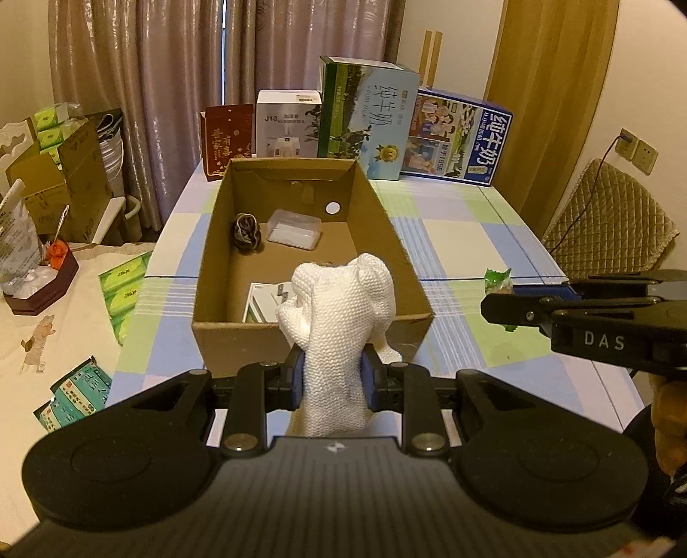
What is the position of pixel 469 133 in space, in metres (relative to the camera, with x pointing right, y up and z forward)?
(0.339, 0.348, 0.704)

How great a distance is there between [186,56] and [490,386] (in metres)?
1.69

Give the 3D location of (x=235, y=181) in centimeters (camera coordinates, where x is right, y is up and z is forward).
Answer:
(-16.6, 15.0, 50.2)

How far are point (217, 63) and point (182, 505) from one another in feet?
5.33

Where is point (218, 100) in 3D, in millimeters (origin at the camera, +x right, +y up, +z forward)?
(-572, 838, 1327)

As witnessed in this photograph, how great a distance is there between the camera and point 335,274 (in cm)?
14.3

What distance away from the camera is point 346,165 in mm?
513

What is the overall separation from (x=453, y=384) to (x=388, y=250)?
0.989ft

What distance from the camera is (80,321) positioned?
2.110 feet

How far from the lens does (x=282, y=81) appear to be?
4.406 feet

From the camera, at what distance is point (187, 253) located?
492mm

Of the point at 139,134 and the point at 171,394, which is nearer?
the point at 171,394

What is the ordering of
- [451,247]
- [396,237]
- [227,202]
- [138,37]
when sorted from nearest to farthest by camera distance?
[396,237] → [227,202] → [451,247] → [138,37]

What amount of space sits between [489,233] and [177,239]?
0.63 meters

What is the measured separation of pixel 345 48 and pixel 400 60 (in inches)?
11.00

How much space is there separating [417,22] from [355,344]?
144.7 centimetres

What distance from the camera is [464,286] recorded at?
0.51m

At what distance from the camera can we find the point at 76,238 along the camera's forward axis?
87.3cm

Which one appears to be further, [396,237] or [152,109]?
[152,109]

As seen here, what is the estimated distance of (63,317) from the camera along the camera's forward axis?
640mm

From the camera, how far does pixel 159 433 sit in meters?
0.06

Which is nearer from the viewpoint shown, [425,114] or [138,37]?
[425,114]

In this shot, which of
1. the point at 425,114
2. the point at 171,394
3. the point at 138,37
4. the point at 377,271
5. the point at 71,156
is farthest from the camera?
the point at 138,37
